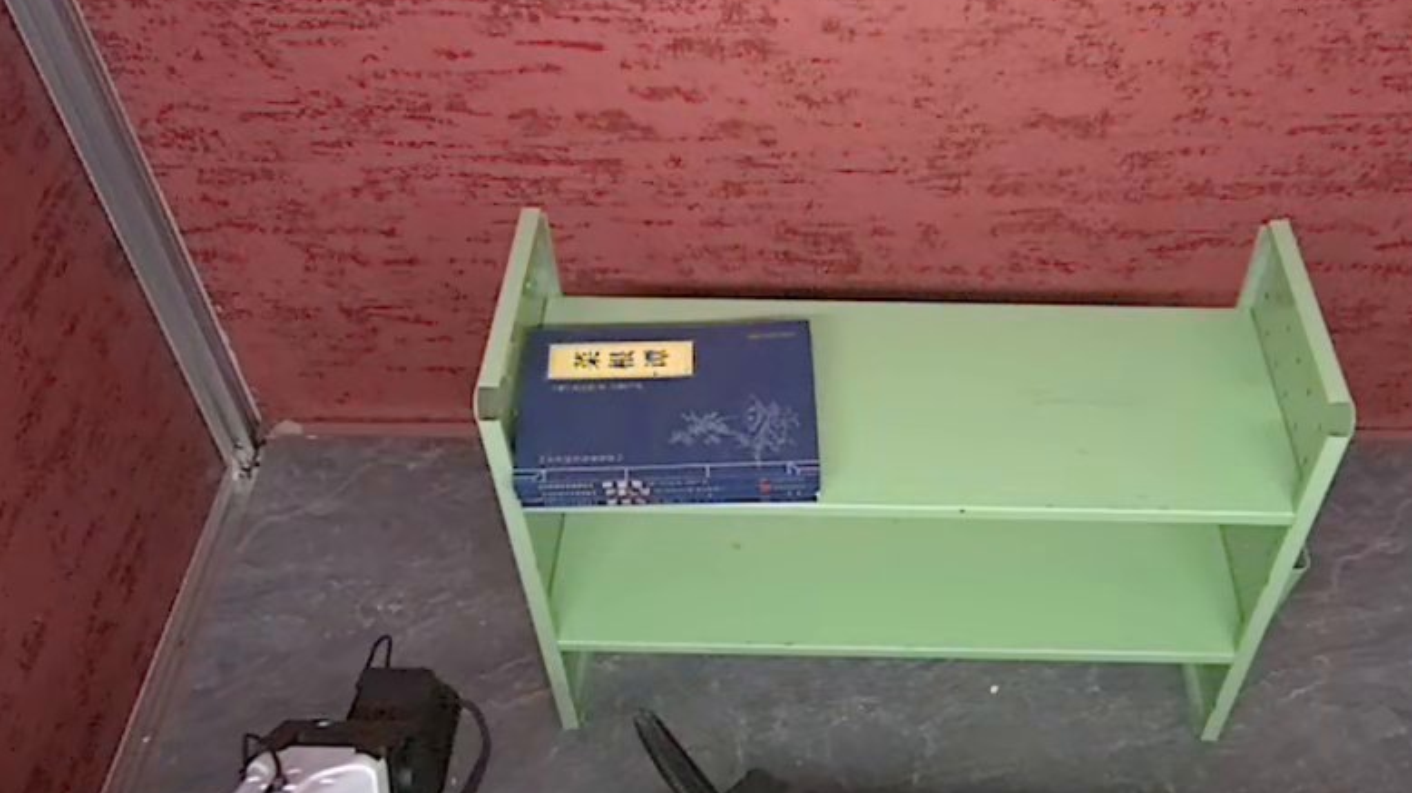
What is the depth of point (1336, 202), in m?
1.066
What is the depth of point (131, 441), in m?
1.093
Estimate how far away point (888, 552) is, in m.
0.989
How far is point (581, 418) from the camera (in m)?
0.832
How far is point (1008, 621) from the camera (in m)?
0.933
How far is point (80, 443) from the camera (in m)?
1.012
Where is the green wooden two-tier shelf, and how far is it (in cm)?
(1137, 476), 81.3 cm
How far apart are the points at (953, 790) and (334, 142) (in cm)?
70.0
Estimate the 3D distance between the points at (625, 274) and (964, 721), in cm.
47.4
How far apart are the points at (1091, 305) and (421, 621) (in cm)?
63.0
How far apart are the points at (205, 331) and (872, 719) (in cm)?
67.8
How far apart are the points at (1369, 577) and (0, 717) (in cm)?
107.2
